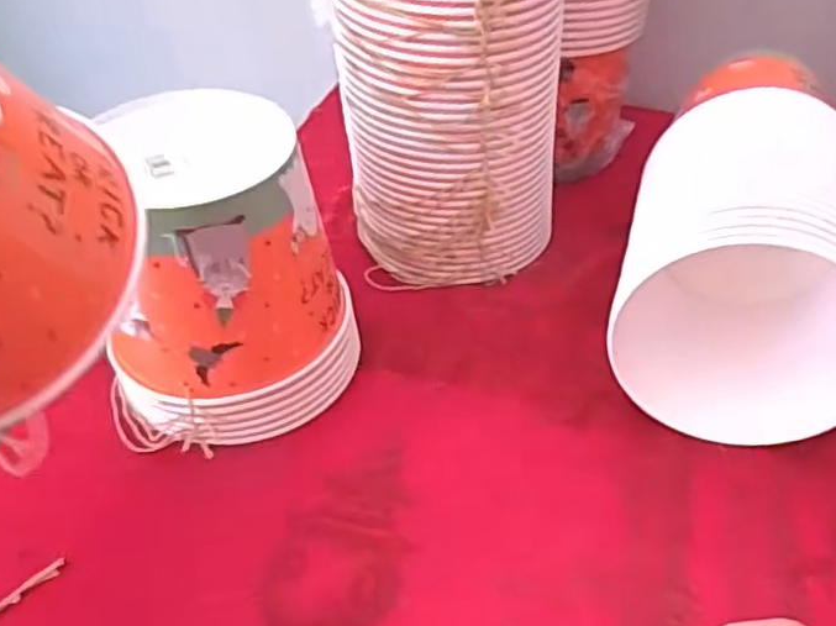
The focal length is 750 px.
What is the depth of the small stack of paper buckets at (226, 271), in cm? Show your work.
Opposite edges: (207, 88), (207, 456)
Physical size ~ 24.2 cm
Apparent size = 456 - 88 = 368 px
Distance = focal length * physical size / apparent size = 750 * 24.2 / 368 = 49.3 cm
